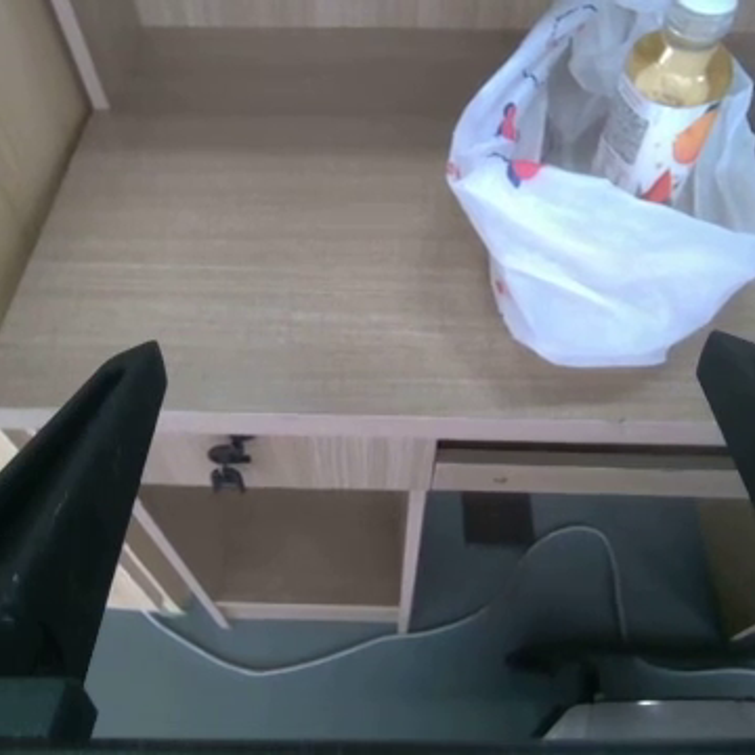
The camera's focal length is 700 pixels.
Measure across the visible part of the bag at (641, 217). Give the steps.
Physical size ~ 23.0 cm
Edges: (502, 68), (722, 304)
Size in the image = sqrt((722 - 502)**2 + (304 - 68)**2) = 323 px
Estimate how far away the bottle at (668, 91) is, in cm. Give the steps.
Physical size ~ 6.5 cm
Edges: (623, 74), (717, 110)
Size in the image = sqrt((717 - 623)**2 + (110 - 74)**2) = 101 px
Depth = focal length * physical size / size in the image = 700 * 6.5 / 101 = 45.0 cm
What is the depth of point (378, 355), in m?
0.490
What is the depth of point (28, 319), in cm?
51.0
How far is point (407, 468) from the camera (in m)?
0.561
